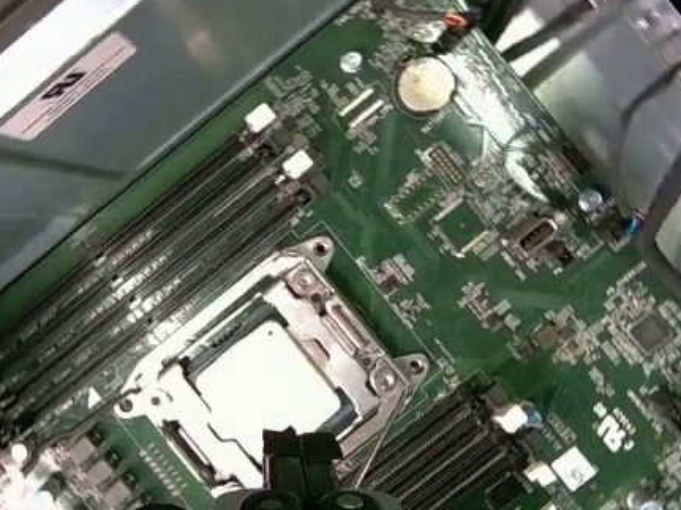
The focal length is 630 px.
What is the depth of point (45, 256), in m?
0.24
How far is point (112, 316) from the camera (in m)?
0.23
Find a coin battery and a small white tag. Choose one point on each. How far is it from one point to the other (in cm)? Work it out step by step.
Coin battery: at (424, 86), depth ~ 22.4 cm
Small white tag: at (574, 468), depth ~ 22.9 cm
Gap in the image plane ~ 15.1 cm
Depth gap = 22.9 - 22.4 = 0.5 cm
Total distance = sqrt(gap in the image plane**2 + depth gap**2) = sqrt(15.1**2 + 0.5**2) = 15.1 cm
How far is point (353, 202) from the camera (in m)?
0.23
